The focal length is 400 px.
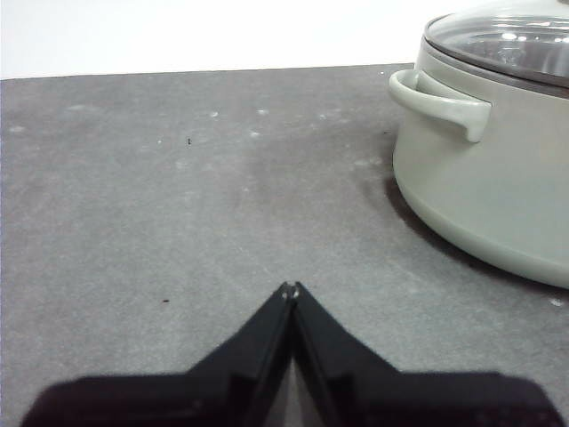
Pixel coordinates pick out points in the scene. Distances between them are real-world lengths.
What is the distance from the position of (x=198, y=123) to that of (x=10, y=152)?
0.210 m

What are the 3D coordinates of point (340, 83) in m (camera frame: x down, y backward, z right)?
(-0.208, -0.642, 0.078)

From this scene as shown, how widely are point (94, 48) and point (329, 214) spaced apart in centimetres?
53.5

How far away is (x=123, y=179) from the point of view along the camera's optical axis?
15.82 inches

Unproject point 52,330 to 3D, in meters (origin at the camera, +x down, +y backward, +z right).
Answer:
(0.072, -0.252, -0.149)

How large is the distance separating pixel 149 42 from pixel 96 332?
1.826 ft

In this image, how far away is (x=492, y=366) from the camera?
0.234m

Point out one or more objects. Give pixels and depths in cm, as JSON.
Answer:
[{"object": "pot", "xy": [498, 197], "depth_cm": 24.9}]

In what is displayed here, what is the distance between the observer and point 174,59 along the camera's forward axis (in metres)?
0.687

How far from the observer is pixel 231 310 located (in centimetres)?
26.8

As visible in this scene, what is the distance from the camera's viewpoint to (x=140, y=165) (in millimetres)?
426

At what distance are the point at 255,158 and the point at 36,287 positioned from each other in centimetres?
23.8

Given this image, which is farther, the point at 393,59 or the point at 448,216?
the point at 393,59

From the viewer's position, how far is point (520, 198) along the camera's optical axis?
24.1 cm

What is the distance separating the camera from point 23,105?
1.851ft

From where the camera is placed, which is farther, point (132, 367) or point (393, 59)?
point (393, 59)

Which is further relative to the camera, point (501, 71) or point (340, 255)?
point (340, 255)

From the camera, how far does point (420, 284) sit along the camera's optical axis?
287 mm
